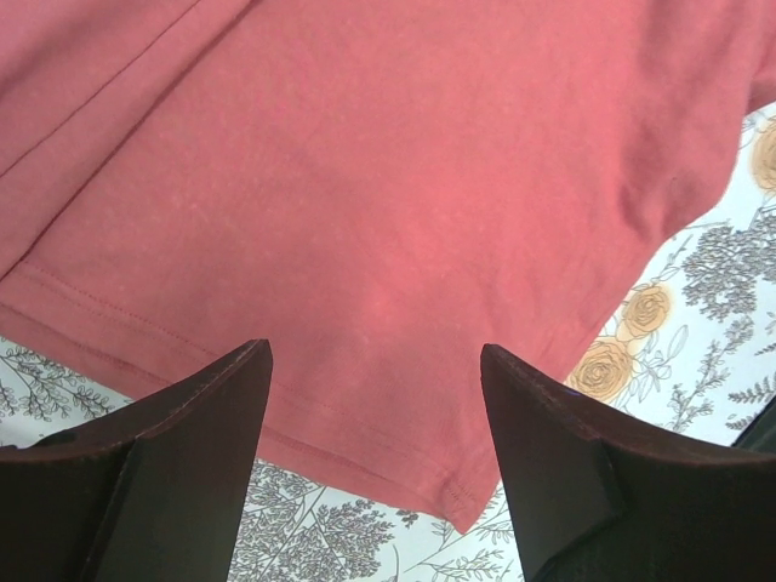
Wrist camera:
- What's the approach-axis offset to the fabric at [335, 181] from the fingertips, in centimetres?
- The fabric at [335, 181]: 9 centimetres.
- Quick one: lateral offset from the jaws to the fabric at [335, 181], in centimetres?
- My estimate is 2 centimetres left.
